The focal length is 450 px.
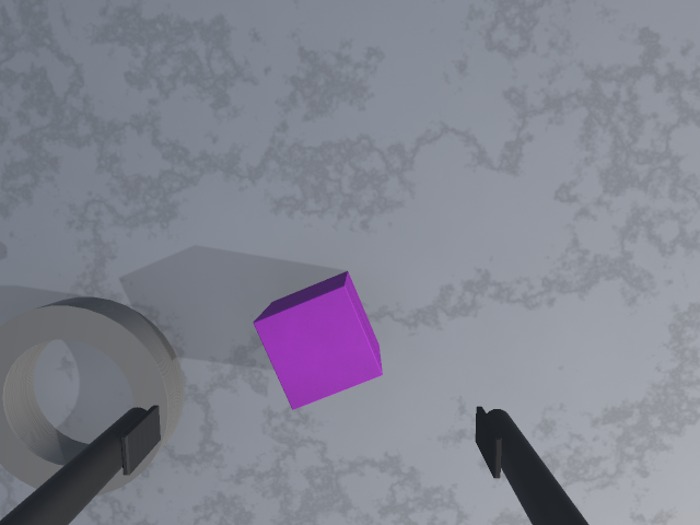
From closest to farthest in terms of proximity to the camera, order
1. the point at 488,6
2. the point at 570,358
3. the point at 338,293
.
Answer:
the point at 338,293, the point at 488,6, the point at 570,358

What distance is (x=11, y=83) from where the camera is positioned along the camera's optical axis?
259mm

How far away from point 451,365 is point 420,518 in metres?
0.102

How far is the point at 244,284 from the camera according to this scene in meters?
0.270

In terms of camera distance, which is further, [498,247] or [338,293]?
[498,247]

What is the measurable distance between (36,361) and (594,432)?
345 mm

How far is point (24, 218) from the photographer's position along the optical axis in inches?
10.57

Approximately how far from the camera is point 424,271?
10.45 inches

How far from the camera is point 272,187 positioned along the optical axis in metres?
0.262

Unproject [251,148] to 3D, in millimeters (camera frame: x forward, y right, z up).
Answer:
(259, -57, 66)

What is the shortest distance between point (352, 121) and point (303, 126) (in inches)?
1.11

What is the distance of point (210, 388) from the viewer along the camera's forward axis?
27.8 cm

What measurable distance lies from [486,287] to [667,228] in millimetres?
107

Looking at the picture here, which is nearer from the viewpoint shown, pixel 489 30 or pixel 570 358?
pixel 489 30

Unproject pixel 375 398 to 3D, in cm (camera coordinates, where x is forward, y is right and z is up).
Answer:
(27.6, 1.6, -8.3)

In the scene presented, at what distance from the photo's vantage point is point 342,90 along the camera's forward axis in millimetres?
254

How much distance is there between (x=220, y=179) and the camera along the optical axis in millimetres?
262
